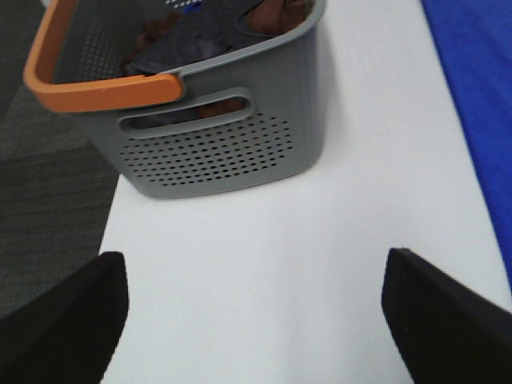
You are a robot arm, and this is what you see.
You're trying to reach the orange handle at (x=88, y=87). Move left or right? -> left
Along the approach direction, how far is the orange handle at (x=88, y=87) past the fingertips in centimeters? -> 21.3
